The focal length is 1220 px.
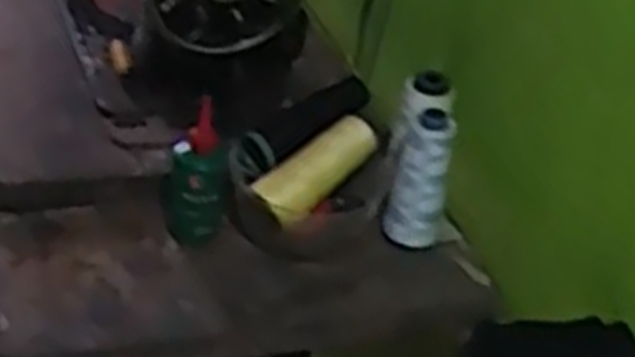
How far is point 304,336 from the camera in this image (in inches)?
36.84

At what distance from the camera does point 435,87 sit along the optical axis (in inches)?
39.26

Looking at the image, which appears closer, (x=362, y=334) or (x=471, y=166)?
(x=362, y=334)

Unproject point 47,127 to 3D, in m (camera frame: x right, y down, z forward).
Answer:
(-0.231, -0.043, 1.031)

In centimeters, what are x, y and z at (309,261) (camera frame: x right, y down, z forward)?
(-0.7, 6.4, 96.3)

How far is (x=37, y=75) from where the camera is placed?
1107 millimetres

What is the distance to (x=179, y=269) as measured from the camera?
3.093ft

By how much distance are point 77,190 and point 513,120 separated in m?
0.371

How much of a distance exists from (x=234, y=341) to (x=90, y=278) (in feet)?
0.412

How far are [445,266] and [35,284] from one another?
32.2 centimetres

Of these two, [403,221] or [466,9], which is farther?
[466,9]

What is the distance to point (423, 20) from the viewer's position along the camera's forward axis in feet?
3.711

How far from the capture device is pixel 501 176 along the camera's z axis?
108.1 centimetres

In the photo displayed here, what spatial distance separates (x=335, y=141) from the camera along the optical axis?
966mm

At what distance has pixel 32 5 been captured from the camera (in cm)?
117.9

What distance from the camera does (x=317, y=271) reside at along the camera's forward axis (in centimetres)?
96.4

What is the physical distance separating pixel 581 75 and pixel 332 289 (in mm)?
252

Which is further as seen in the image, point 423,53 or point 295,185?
point 423,53

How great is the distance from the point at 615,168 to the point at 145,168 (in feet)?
1.228

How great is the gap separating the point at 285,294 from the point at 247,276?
0.032 m

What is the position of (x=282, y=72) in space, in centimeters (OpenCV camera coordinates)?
(-3.1, -9.3, 107.9)
